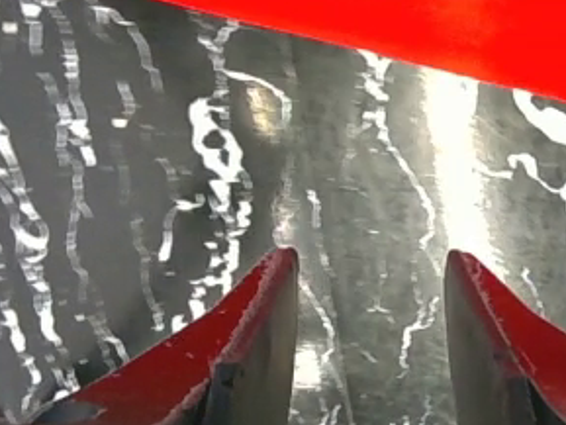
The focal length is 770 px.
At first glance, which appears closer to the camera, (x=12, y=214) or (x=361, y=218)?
(x=361, y=218)

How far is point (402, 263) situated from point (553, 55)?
0.396 feet

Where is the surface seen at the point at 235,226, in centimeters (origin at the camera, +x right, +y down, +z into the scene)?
(-2.3, 0.7, 40.5)

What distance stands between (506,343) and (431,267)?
260 millimetres

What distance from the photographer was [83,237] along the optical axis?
0.469 m

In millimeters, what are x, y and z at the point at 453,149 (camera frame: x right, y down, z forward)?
(75, -27, 329)

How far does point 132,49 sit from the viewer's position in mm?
408

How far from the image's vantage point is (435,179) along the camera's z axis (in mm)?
337

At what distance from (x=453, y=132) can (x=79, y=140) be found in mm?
223

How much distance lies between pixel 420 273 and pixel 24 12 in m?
0.265

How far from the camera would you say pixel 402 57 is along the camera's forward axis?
0.328 m

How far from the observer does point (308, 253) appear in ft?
1.267

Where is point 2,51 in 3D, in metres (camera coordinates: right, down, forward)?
(-0.160, -0.093, 0.459)

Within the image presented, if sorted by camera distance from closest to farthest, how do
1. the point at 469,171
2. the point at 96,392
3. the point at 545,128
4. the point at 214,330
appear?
the point at 96,392 → the point at 214,330 → the point at 545,128 → the point at 469,171

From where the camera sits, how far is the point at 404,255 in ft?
1.172

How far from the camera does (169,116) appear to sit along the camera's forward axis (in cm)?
40.8

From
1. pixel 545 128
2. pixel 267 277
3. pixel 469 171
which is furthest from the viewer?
pixel 469 171

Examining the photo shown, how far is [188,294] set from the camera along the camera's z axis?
436 millimetres

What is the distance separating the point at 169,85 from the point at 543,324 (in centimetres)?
32.4

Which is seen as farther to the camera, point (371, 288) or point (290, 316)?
point (371, 288)

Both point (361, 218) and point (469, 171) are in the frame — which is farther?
point (361, 218)

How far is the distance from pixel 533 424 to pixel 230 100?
0.326 meters

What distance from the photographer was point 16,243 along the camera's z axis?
1.644 feet
